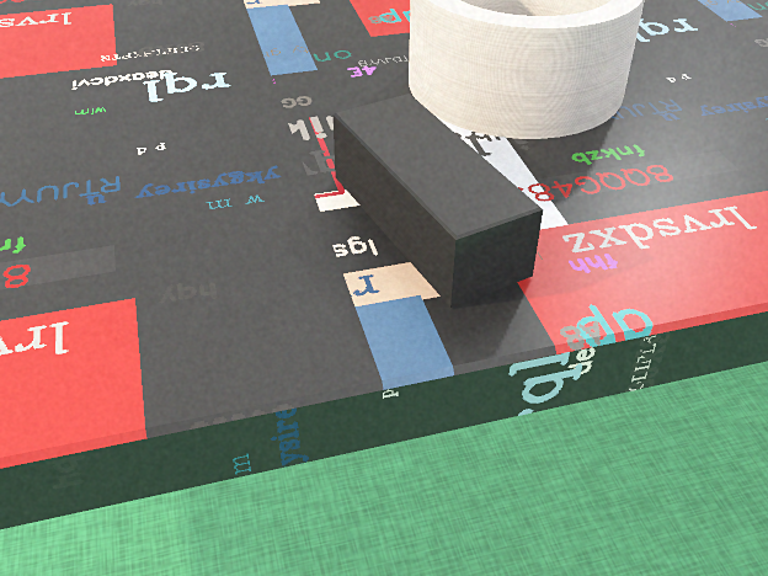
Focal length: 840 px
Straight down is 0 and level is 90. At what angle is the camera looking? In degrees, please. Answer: 48
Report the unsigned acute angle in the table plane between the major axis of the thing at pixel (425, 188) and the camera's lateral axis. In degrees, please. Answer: 61
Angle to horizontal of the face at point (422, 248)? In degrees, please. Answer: 90
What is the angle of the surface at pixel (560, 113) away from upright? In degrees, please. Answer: 0
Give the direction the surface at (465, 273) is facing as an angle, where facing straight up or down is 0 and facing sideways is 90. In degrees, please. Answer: 90
